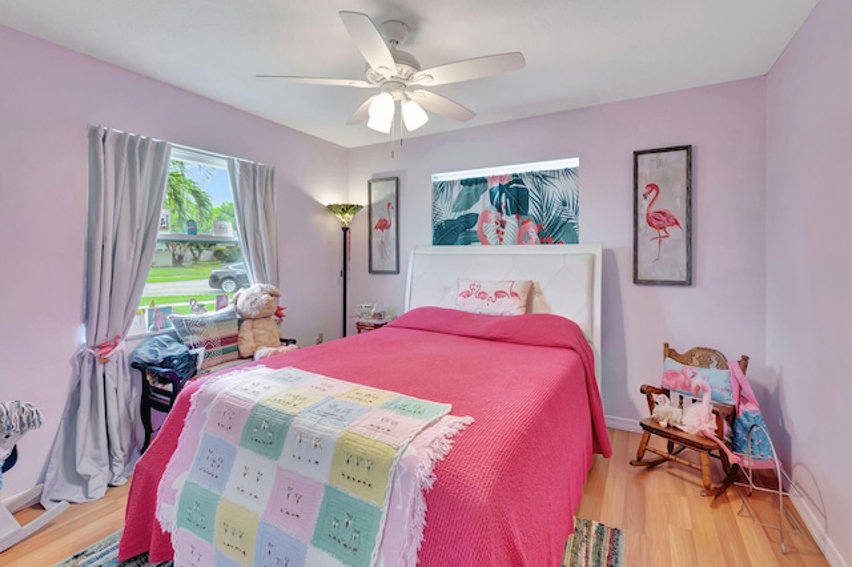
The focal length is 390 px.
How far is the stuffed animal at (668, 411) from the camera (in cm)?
233.0
